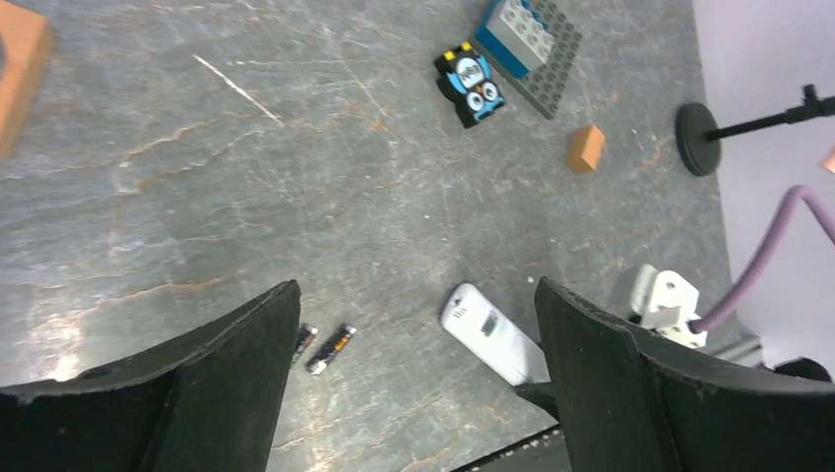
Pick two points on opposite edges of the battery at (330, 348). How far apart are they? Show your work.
Physical size ≈ 4.1 cm
Endpoints: (311, 372), (350, 326)
Apparent size = √((350 - 311)² + (372 - 326)²) = 60 px
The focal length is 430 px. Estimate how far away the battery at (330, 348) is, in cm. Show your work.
Depth = focal length · physical size / apparent size = 430 · 4.1 / 60 = 29.4 cm
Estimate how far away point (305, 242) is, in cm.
31.0
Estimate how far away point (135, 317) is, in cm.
25.0
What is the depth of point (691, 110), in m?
0.638
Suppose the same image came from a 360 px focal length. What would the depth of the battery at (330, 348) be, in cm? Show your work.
Depth = focal length · physical size / apparent size = 360 · 4.1 / 60 = 24.6 cm
